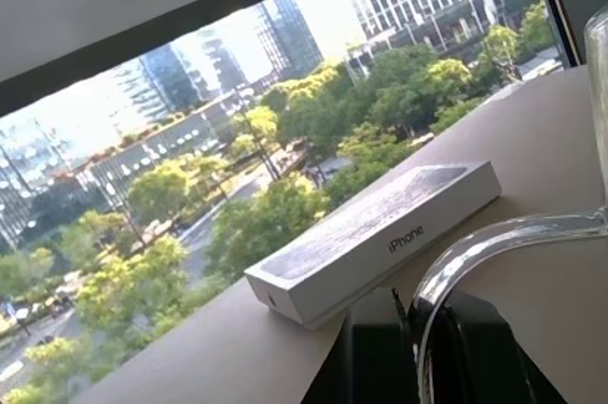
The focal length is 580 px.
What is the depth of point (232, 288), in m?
0.51
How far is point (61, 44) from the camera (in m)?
0.46
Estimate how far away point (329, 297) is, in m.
0.38
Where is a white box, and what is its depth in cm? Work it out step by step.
Position in the image: (340, 260)
Edge pixels: (270, 306), (489, 163)
Span in the image = √((489 - 270)² + (306 - 163)²) = 262 px
Real span ≈ 18.5 cm
Distance = focal length × real span / span in the image = 580 × 18.5 / 262 = 41.0 cm
